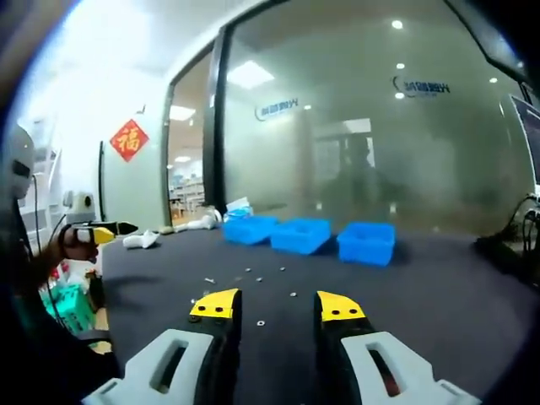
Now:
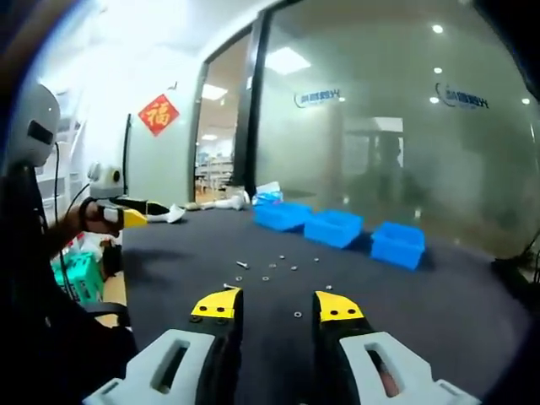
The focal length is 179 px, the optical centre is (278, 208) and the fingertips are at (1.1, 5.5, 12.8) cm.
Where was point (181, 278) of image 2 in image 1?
[156, 299]
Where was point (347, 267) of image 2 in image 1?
[313, 272]
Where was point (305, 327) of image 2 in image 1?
[268, 335]
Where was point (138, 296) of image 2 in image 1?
[118, 320]
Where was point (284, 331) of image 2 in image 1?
[248, 339]
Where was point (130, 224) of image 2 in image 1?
[100, 241]
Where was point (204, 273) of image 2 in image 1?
[176, 294]
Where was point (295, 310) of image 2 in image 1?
[259, 320]
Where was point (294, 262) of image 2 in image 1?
[259, 274]
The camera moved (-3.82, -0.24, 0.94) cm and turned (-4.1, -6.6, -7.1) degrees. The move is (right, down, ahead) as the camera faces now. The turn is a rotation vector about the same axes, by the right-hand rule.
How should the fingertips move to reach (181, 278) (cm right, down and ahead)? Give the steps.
In image 1: (156, 299)
Lens distortion: too large to triangulate
Estimated depth ~ 23.5 cm
Right of the camera ~ -15.2 cm
Down from the camera ~ 10.9 cm
Offset = (right, down, depth) - fingertips = (-15.2, 10.9, 23.5) - (1.1, 5.5, 12.8) = (-16.3, 5.4, 10.7) cm
Between the fingers? no
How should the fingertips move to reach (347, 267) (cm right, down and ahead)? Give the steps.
In image 1: (313, 272)
Lens distortion: too large to triangulate
Estimated depth ~ 30.6 cm
Right of the camera ~ 12.8 cm
Down from the camera ~ 11.1 cm
Offset = (right, down, depth) - fingertips = (12.8, 11.1, 30.6) - (1.1, 5.5, 12.8) = (11.7, 5.6, 17.8) cm
Between the fingers? no
